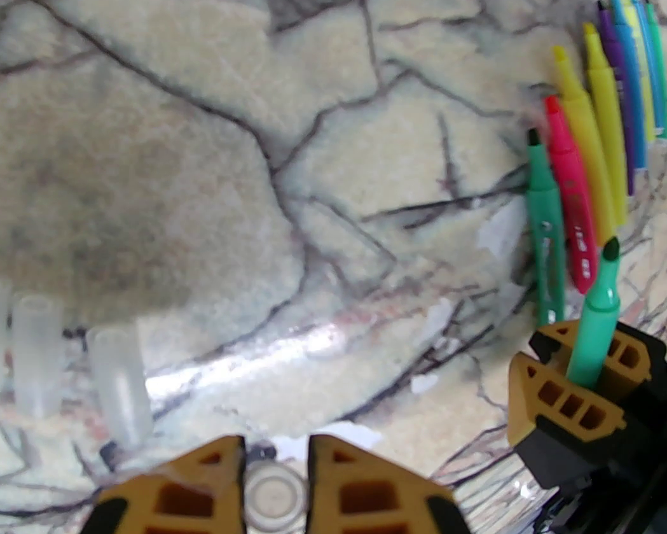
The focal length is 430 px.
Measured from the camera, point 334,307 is 14.2 cm away.
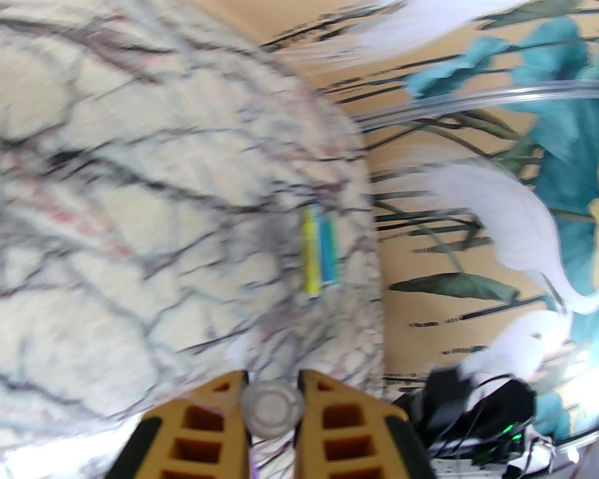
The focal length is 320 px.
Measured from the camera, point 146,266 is 21.4 cm away.
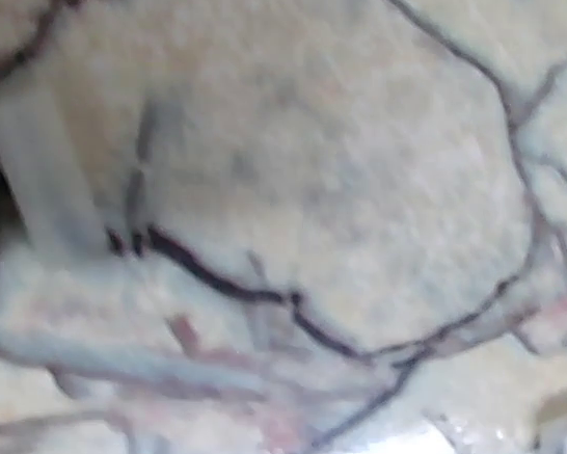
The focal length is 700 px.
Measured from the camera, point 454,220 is 17.5 cm away.
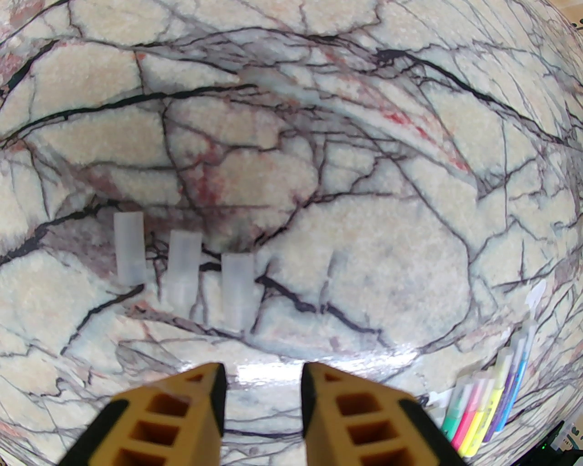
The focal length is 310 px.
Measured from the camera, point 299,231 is 15.1 cm away.
